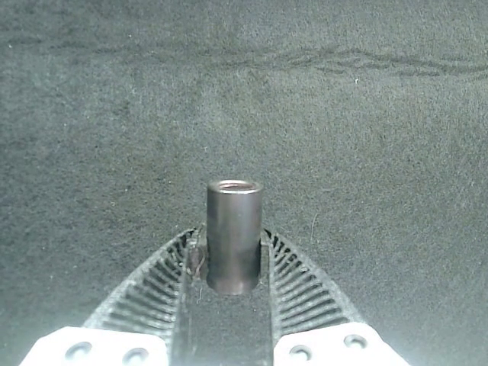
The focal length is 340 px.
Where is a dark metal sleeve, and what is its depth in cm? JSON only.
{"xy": [232, 229], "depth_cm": 11.7}
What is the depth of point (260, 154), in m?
0.173
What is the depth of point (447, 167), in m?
0.208
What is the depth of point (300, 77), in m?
0.192
